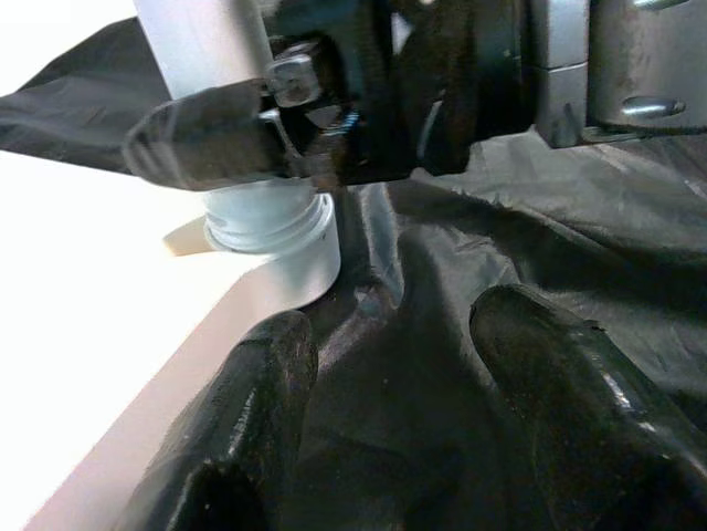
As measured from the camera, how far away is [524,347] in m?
0.081

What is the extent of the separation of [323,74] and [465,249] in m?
0.122

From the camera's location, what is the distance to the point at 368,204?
8.96 inches

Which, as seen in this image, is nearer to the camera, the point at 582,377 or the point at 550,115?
the point at 582,377

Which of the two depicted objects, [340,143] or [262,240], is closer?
[340,143]

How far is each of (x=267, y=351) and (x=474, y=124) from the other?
6.6 cm

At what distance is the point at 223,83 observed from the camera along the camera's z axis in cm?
11.2

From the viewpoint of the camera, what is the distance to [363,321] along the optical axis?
0.179 metres

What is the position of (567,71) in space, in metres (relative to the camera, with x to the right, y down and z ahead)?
(0.041, -0.038, 0.087)

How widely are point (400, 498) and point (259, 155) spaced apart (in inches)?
4.10

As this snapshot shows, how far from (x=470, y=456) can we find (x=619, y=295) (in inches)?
3.51

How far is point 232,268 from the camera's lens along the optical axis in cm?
16.1

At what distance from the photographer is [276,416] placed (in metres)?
0.069

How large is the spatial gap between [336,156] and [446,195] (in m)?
0.134

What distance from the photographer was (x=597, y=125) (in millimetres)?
92

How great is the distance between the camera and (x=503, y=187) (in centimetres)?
22.6

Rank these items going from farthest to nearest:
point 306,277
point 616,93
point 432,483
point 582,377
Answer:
point 306,277 > point 432,483 > point 616,93 > point 582,377

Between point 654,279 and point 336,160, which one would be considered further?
point 654,279

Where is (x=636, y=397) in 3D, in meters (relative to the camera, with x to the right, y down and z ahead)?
(0.038, 0.018, 0.061)

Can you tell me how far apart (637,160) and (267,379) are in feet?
0.760

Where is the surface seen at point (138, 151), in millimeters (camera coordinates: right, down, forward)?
(-56, -29, 114)

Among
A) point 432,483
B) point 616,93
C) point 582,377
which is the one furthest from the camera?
point 432,483

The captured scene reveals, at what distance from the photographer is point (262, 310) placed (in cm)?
17.0
